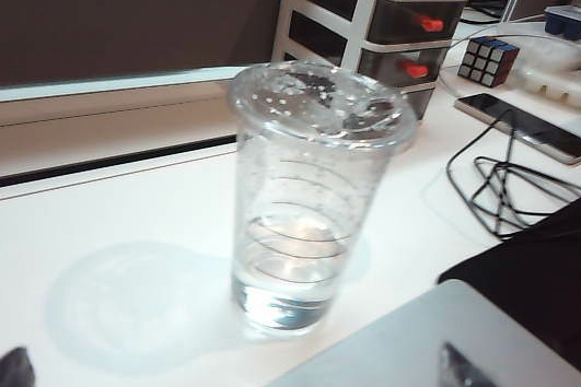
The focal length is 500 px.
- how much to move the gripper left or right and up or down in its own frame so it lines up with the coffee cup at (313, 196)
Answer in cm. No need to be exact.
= right by 2, then down by 5
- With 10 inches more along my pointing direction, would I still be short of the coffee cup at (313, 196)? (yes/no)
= no
